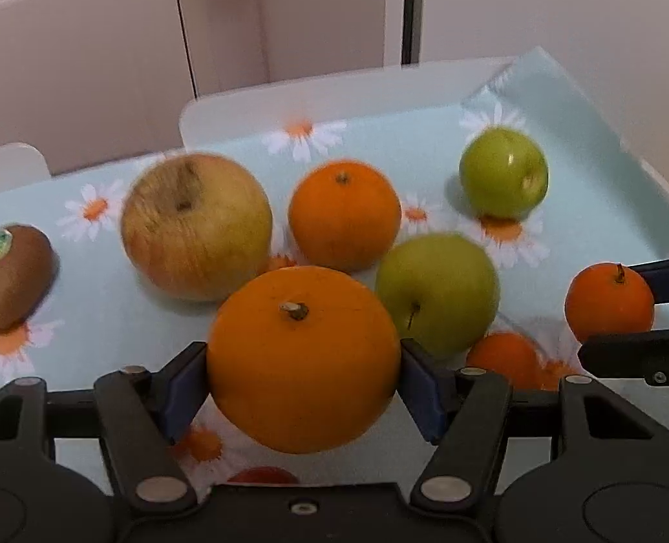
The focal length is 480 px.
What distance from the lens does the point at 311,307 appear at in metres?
0.134

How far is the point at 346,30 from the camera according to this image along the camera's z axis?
0.475 metres

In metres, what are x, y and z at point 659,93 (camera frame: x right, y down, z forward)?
(0.464, -0.240, 0.532)

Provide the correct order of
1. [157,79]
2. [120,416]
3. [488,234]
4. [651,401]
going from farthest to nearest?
[157,79] → [488,234] → [651,401] → [120,416]

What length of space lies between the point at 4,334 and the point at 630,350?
0.963ft

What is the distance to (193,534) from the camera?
5.3 cm

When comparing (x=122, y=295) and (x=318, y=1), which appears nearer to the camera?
(x=122, y=295)

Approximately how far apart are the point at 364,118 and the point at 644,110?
0.475 metres

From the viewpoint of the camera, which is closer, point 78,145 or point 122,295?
point 122,295

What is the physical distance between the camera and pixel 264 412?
0.417 feet

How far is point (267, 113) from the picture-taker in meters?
0.323

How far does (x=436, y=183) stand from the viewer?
0.299 m

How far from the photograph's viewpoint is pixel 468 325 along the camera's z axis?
192mm

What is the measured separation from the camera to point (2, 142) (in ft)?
3.473

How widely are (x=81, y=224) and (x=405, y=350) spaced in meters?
0.231

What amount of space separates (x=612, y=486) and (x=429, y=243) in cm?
14.6

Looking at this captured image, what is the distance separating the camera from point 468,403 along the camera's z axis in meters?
0.090

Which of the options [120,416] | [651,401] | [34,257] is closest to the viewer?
[120,416]

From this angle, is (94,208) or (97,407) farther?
(94,208)

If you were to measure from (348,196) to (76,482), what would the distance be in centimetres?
18.9

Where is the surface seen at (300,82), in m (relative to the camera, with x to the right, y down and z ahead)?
(-0.022, -0.130, 0.315)

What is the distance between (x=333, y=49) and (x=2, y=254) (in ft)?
1.507

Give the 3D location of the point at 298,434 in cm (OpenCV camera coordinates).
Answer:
(-0.9, 4.5, 12.9)
